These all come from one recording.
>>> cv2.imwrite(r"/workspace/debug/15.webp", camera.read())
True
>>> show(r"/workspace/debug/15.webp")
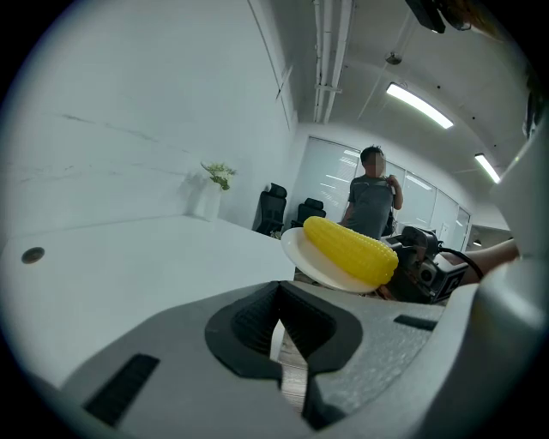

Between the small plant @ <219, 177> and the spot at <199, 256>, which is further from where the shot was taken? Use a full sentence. Between the spot at <199, 256> and the small plant @ <219, 177>, the one lying at greater depth is the small plant @ <219, 177>.
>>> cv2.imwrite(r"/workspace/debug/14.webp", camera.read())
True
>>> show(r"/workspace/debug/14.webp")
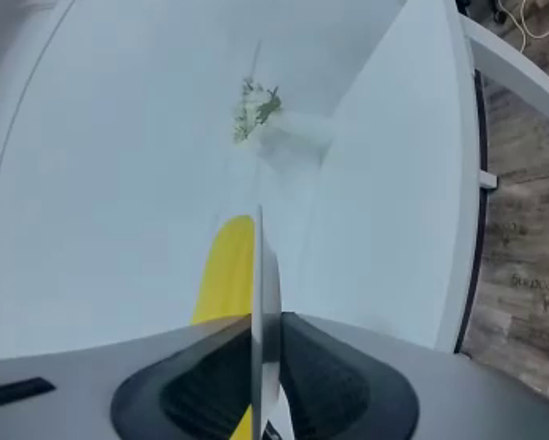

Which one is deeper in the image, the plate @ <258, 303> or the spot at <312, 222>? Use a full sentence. Of the pair the spot at <312, 222> and the plate @ <258, 303>, the one farther out is the spot at <312, 222>.
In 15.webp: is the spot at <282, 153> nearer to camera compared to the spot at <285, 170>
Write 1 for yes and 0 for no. 1
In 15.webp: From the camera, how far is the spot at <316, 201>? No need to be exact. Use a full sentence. From the lens, the spot at <316, 201> is about 241 cm away.
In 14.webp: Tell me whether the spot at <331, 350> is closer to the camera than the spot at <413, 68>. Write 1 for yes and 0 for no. 1
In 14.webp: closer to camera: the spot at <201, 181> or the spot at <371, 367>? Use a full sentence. Of the spot at <201, 181> and the spot at <371, 367>, the shallower in depth is the spot at <371, 367>.
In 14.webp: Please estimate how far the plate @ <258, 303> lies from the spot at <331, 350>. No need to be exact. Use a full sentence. The 3D distance between the plate @ <258, 303> and the spot at <331, 350> comes to 4 cm.
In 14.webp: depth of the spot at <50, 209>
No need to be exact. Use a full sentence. The z-distance from the camera to the spot at <50, 209> is 73 cm.
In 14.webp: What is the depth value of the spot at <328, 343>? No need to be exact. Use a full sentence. The distance from the camera to the spot at <328, 343> is 8 cm.
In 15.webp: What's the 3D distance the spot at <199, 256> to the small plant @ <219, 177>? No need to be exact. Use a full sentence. Going straight from the spot at <199, 256> to the small plant @ <219, 177> covers 40 cm.
